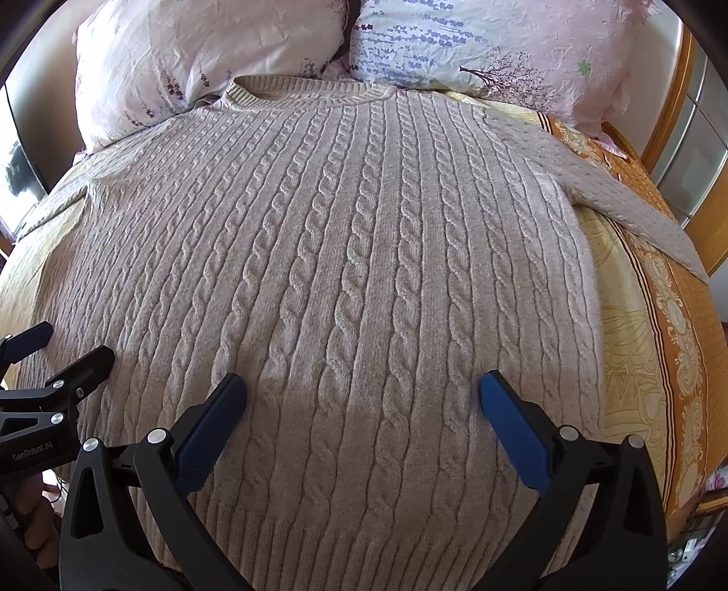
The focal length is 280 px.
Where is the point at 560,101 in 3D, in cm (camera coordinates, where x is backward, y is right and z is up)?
(-22.5, 25.1, 24.6)

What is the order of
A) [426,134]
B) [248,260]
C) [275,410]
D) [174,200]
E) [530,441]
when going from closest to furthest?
[530,441], [275,410], [248,260], [174,200], [426,134]

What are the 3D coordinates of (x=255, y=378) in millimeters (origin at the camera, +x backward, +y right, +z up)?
(-104, -44, -34)

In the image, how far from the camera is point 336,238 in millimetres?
140

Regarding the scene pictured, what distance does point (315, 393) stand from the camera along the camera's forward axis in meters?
0.101

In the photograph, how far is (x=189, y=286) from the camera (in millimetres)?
124

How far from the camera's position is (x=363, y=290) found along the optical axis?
12.4 cm

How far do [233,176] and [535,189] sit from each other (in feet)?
0.717

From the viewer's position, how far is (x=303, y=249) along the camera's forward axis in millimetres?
136

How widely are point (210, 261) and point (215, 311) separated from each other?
31 mm

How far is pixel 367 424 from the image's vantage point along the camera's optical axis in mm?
96

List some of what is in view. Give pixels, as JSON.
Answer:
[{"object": "bedspread", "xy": [646, 328]}, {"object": "pillows", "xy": [492, 46]}]

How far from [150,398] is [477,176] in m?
0.231

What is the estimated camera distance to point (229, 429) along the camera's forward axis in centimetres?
8.4

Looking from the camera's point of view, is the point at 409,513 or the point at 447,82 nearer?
the point at 409,513

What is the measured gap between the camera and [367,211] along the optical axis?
0.492 ft

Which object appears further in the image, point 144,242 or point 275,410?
point 144,242

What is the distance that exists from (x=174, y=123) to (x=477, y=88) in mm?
397
